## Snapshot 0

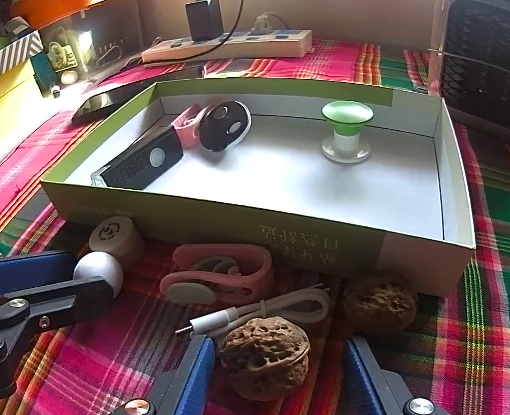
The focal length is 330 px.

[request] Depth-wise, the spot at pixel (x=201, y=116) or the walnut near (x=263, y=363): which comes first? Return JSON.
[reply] {"answer": "walnut near (x=263, y=363)"}
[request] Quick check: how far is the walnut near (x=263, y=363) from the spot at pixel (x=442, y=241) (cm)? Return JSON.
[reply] {"answer_cm": 7.7}
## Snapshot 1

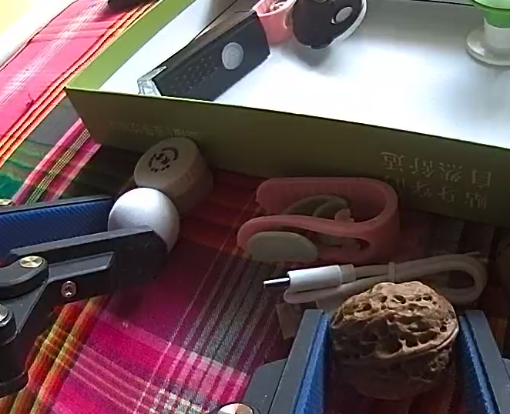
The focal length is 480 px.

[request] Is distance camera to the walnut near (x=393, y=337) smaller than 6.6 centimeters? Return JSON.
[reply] {"answer": false}
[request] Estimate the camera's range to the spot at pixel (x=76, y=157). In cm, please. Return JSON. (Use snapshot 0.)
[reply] {"answer_cm": 20.7}
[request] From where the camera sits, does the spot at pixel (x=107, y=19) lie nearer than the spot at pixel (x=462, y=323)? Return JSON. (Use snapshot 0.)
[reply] {"answer": false}
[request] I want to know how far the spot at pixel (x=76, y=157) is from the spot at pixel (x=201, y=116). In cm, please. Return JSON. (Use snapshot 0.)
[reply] {"answer_cm": 9.7}
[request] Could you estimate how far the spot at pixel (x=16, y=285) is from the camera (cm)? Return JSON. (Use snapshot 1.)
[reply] {"answer_cm": 10.9}
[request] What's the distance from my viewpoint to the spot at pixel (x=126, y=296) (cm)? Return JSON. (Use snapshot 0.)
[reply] {"answer_cm": 15.1}
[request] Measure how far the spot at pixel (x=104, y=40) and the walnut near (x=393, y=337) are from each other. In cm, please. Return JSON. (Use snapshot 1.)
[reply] {"answer_cm": 30.3}
